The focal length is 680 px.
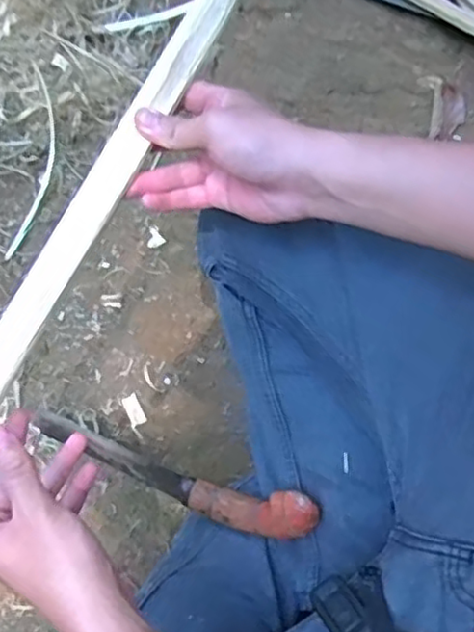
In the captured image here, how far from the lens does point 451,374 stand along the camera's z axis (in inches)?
19.20

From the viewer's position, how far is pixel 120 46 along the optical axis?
949 millimetres

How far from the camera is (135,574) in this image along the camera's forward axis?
0.692 metres

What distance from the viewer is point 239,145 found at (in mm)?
451

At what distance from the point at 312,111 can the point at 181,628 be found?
2.099 feet

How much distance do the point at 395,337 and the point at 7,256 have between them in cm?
52.6

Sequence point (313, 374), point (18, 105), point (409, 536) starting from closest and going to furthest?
point (409, 536)
point (313, 374)
point (18, 105)

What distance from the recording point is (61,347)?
2.617ft

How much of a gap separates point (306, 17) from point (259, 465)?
0.633 meters

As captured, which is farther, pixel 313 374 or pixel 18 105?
pixel 18 105

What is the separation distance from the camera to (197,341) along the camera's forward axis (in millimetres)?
792

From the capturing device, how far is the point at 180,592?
0.536 meters

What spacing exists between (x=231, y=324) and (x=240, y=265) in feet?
0.168

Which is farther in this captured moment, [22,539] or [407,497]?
[407,497]

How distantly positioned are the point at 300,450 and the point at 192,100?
28.5cm

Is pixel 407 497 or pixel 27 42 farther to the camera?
pixel 27 42

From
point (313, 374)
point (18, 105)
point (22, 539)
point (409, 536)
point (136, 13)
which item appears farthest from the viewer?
point (136, 13)

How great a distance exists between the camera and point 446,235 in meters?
0.416

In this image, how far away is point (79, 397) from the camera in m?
0.771

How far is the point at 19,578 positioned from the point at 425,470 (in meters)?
0.276

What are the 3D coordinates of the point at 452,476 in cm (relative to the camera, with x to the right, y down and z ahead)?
(14.9, 11.1, 46.1)

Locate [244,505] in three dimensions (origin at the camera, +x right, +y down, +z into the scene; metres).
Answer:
(0.006, 0.164, 0.585)

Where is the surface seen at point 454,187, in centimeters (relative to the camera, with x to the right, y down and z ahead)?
(12.7, -7.5, 40.0)
